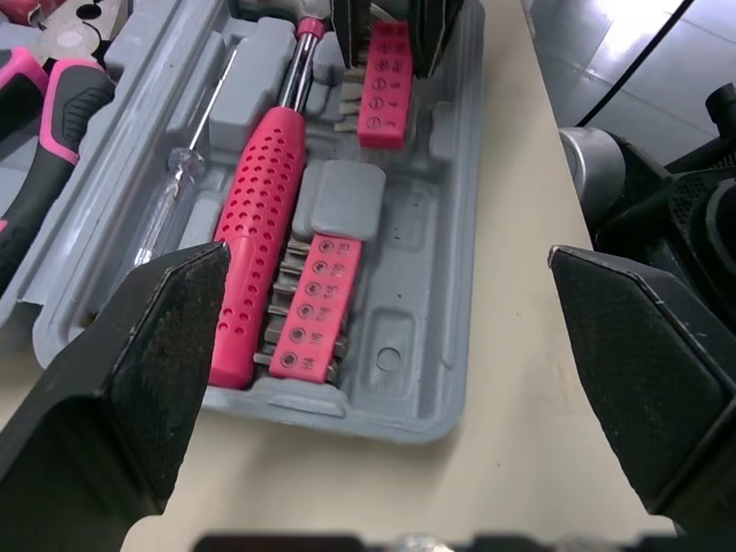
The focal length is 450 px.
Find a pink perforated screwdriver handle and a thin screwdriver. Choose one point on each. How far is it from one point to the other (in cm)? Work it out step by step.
Pink perforated screwdriver handle: pixel (257, 212), depth ≈ 14.2 cm
Thin screwdriver: pixel (185, 163), depth ≈ 15.5 cm
Gap across the image ≈ 3.4 cm
Depth gap = 15.5 − 14.2 = 1.3 cm
Distance = √(gap across the image² + depth gap²) = √(3.4² + 1.3²) = 3.6 cm
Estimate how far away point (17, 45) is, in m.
0.17
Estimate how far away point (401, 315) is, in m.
0.14
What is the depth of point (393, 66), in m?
0.16
